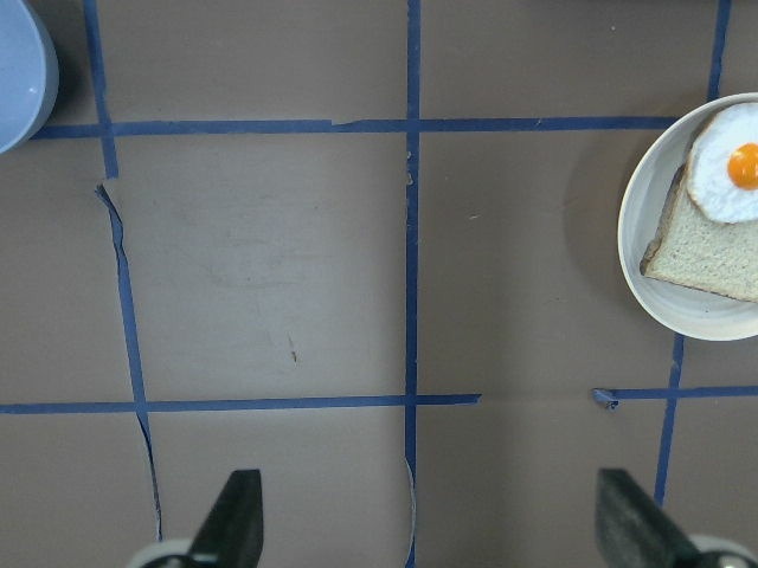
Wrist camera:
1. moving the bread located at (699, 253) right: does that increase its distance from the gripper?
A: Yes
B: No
A
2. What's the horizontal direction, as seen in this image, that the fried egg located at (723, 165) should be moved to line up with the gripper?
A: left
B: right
A
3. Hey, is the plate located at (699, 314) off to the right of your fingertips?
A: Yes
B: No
A
